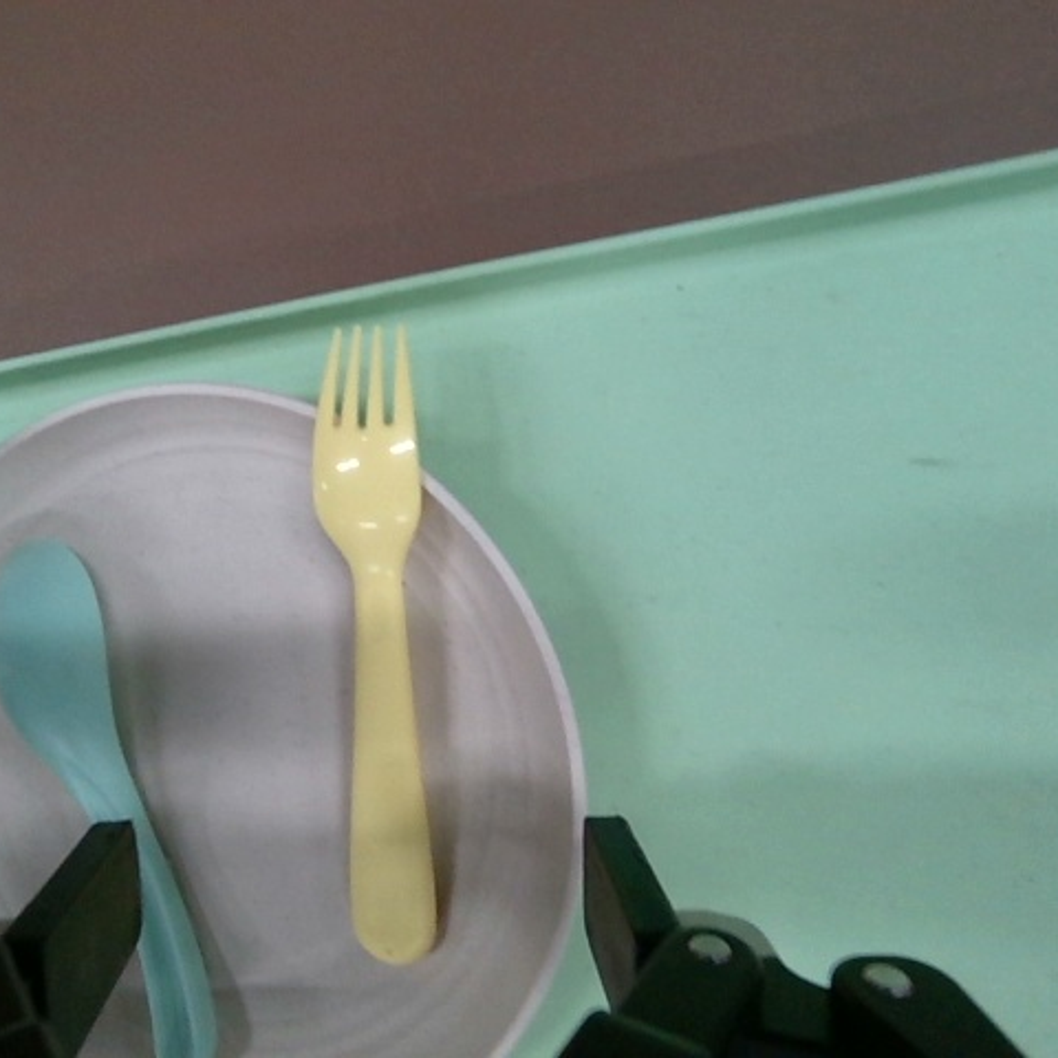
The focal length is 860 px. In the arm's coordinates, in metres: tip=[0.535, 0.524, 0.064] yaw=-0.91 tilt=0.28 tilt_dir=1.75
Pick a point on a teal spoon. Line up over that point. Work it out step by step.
Teal spoon: pixel (47, 651)
Where the gripper would land: (412, 785)
Offset right in the picture ≈ -0.106 m
Offset up in the picture ≈ 0.029 m
Picture right, in the arm's axes = (cos(yaw), sin(yaw)) = (cos(-0.91), sin(-0.91)) = (0.614, -0.790)
Picture up, in the arm's axes = (-sin(yaw), cos(yaw)) = (0.790, 0.614)
Move = offset right * picture right + offset up * picture up = -0.106 * (0.614, -0.790) + 0.029 * (0.790, 0.614) = (-0.042, 0.102) m
New position = tip + move = (0.535, 0.524) + (-0.042, 0.102) = (0.493, 0.626) m
Distance to move = sqrt((-0.042)^2 + 0.102^2) = 0.110 m
Already lined up (within 0.02 m)? 0.110 >= 0.02, so no
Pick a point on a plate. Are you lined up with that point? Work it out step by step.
Plate: pixel (175, 486)
Where the gripper would land: (412, 785)
Offset right in the picture ≈ -0.069 m
Offset up in the picture ≈ 0.074 m
Picture right, in the arm's axes = (cos(yaw), sin(yaw)) = (cos(-0.91), sin(-0.91)) = (0.614, -0.790)
Picture up, in the arm's axes = (-sin(yaw), cos(yaw)) = (0.790, 0.614)
Move = offset right * picture right + offset up * picture up = -0.069 * (0.614, -0.790) + 0.074 * (0.790, 0.614) = (0.016, 0.100) m
New position = tip + move = (0.535, 0.524) + (0.016, 0.100) = (0.551, 0.624) m
Distance to move = sqrt(0.016^2 + 0.100^2) = 0.101 m
Lined up (within 0.02 m)? 0.101 >= 0.02, so no
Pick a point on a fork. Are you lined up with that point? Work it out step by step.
Fork: pixel (364, 452)
Where the gripper would land: (412, 785)
Offset right in the picture ≈ -0.008 m
Offset up in the picture ≈ 0.078 m
Picture right, in the arm's axes = (cos(yaw), sin(yaw)) = (cos(-0.91), sin(-0.91)) = (0.614, -0.790)
Picture up, in the arm's axes = (-sin(yaw), cos(yaw)) = (0.790, 0.614)
Move = offset right * picture right + offset up * picture up = -0.008 * (0.614, -0.790) + 0.078 * (0.790, 0.614) = (0.057, 0.054) m
New position = tip + move = (0.535, 0.524) + (0.057, 0.054) = (0.592, 0.578) m
Distance to move = sqrt(0.057^2 + 0.054^2) = 0.079 m
Lined up (within 0.02 m)? 0.079 >= 0.02, so no
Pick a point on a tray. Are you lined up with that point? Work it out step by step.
Tray: pixel (787, 457)
Where the gripper would land: (412, 785)
Offset right in the picture ≈ 0.088 m
Offset up in the picture ≈ 0.077 m
Picture right, in the arm's axes = (cos(yaw), sin(yaw)) = (cos(-0.91), sin(-0.91)) = (0.614, -0.790)
Picture up, in the arm's axes = (-sin(yaw), cos(yaw)) = (0.790, 0.614)
Move = offset right * picture right + offset up * picture up = 0.088 * (0.614, -0.790) + 0.077 * (0.790, 0.614) = (0.115, -0.022) m
New position = tip + move = (0.535, 0.524) + (0.115, -0.022) = (0.650, 0.502) m
Distance to move = sqrt(0.115^2 + (-0.022)^2) = 0.117 m
Lined up (within 0.02 m)? 0.117 >= 0.02, so no
